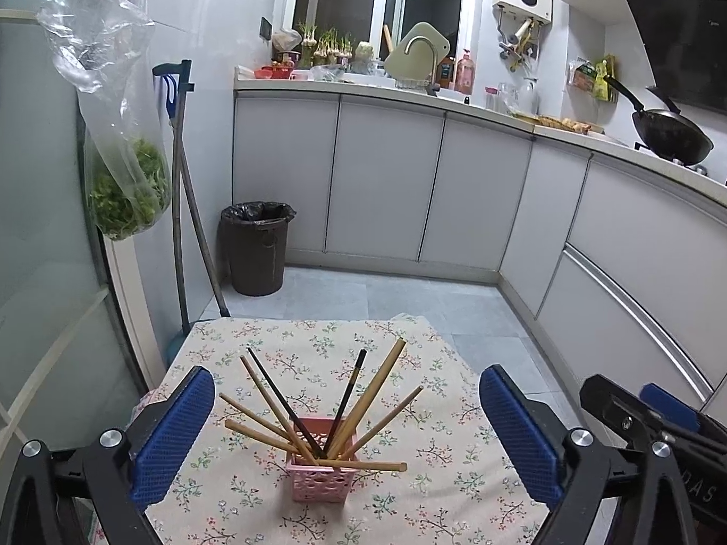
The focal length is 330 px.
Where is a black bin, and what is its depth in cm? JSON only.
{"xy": [252, 230], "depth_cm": 107.3}
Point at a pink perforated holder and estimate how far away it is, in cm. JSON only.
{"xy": [314, 484], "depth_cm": 32.5}
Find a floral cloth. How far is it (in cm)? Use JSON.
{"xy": [421, 544], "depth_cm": 29.9}
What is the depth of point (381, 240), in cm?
138.5
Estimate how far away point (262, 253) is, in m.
1.14
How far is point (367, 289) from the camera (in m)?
1.35
